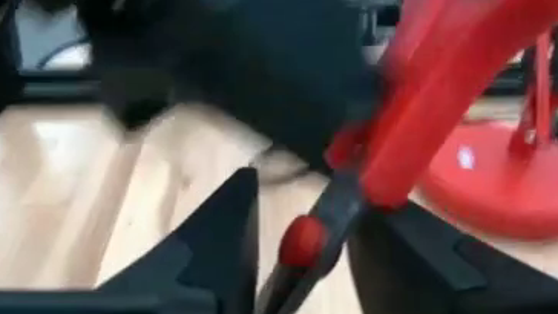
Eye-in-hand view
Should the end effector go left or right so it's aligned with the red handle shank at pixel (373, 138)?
For the red handle shank at pixel (373, 138), it's right.

